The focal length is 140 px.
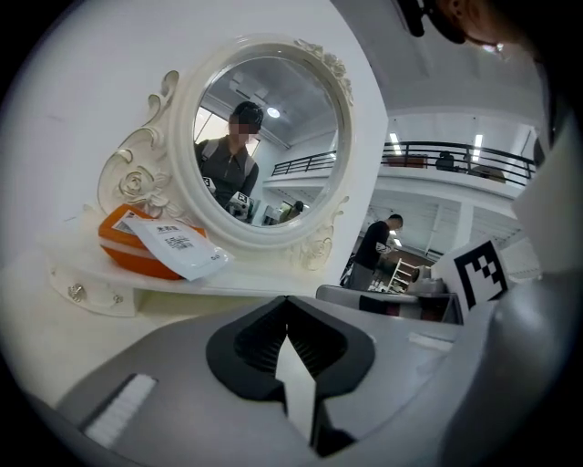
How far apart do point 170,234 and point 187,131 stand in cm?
18.5

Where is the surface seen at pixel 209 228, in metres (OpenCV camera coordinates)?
(-0.158, -0.006, 0.255)

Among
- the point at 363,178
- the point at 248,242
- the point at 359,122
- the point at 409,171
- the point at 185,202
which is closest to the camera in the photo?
the point at 185,202

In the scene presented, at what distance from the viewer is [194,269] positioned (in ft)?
0.454

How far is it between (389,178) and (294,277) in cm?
275.1

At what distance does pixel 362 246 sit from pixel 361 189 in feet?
4.481

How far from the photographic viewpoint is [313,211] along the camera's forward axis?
1.414 feet

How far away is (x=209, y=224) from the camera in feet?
0.825

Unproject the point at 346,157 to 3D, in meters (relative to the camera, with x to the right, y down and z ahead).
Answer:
(0.210, -0.264, 0.435)

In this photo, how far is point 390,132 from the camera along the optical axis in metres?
3.223

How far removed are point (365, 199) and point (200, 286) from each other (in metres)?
0.799

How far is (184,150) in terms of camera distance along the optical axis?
7.45 inches

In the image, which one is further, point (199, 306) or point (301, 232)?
point (301, 232)

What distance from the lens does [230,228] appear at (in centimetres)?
27.7

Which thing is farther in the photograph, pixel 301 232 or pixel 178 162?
pixel 301 232

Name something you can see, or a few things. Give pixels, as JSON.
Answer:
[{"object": "mirror", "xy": [292, 119]}]

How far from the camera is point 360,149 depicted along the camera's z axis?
19.79 inches

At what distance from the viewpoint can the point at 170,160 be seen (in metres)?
0.182
